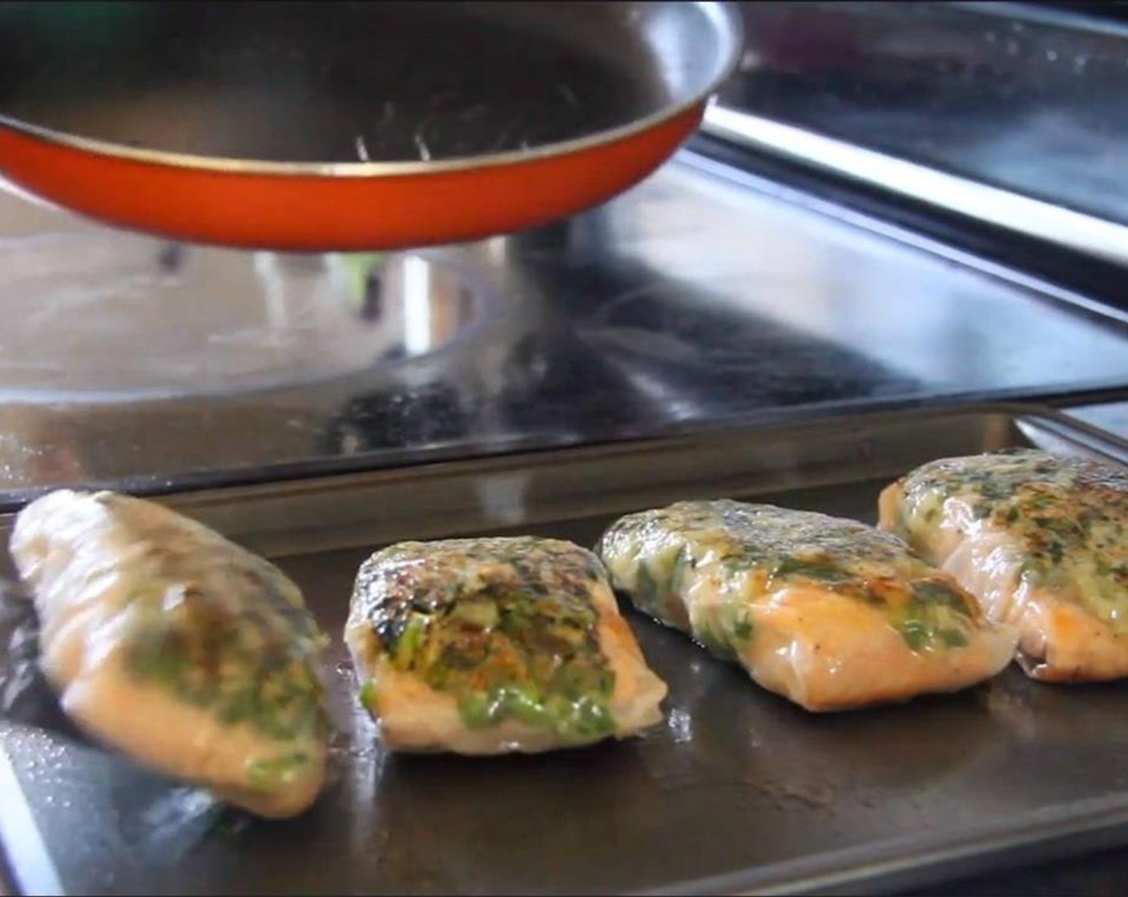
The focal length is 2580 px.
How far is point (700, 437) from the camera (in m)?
0.790
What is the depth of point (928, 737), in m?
0.650
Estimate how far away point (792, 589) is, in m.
0.667
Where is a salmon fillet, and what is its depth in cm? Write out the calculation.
Location: (807, 601)
Endpoints: (600, 541), (1006, 662)
Apparent size = √((1006 - 600)² + (662 - 541)²) = 424 px
Real size ≈ 11.0 cm
Depth = focal length × real size / apparent size = 2580 × 11.0 / 424 = 66.9 cm
